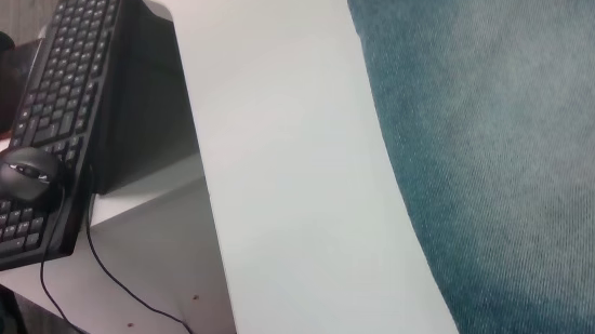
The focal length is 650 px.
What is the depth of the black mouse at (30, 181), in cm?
65.0
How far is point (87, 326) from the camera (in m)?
0.829
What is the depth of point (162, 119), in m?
0.705
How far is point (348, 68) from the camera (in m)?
0.325
